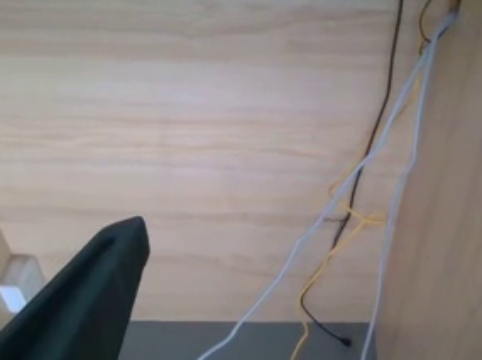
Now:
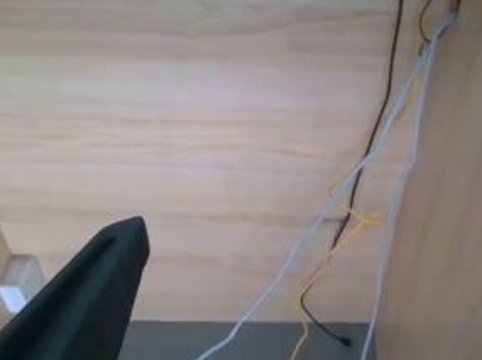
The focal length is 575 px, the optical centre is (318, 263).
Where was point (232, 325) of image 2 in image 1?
[232, 325]
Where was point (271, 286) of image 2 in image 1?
[271, 286]
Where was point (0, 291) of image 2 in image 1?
[0, 291]
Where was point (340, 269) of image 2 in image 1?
[340, 269]
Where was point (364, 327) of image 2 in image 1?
[364, 327]
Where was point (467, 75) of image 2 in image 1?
[467, 75]
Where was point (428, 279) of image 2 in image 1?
[428, 279]
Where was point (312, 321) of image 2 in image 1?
[312, 322]
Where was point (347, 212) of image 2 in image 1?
[347, 211]
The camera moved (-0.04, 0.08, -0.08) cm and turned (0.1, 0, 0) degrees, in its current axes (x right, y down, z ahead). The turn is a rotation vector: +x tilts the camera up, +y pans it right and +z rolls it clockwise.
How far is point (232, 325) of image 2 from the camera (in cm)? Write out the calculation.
In image 1: (232, 325)
Lens distortion: small
With the camera's turn undone = (232, 325) rotated by (-0.1, 0, 0) degrees = (232, 326)
Disparity in y = 326 - 325 = 1 px, too small to triangulate
Depth ≈ 119.7 cm
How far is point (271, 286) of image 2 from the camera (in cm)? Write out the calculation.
In image 1: (271, 286)
Lens distortion: small
With the camera's turn undone = (271, 286) rotated by (-0.1, 0, 0) degrees = (271, 287)
Disparity in y = 287 - 286 = 1 px, too small to triangulate
Depth ≈ 114.3 cm
